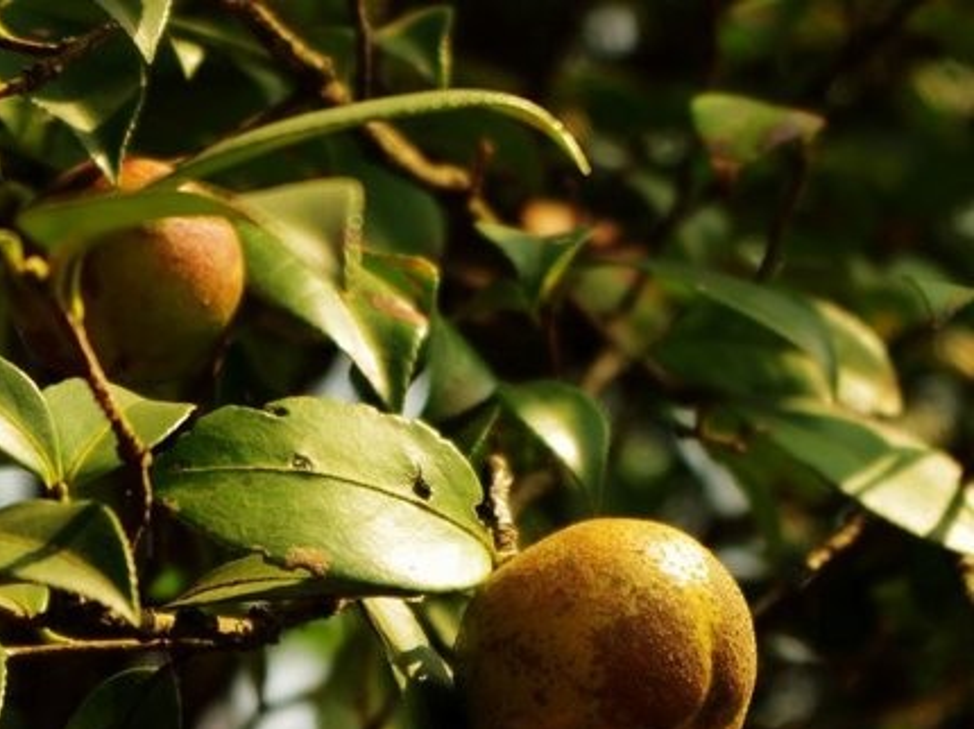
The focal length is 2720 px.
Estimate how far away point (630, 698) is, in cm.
32.8
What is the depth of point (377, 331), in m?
0.363
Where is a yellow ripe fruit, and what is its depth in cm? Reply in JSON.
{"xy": [608, 669], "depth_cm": 32.8}
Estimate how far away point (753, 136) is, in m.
0.435
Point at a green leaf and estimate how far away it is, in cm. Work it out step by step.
Pixel: (374, 114)
Edge pixels: (175, 173), (556, 118)
Apparent size = sqrt((556 - 175)^2 + (173 - 118)^2) = 385 px
Physical size ≈ 4.1 cm
Distance from the camera = focal length * physical size / apparent size = 2720 * 4.1 / 385 = 29.0 cm
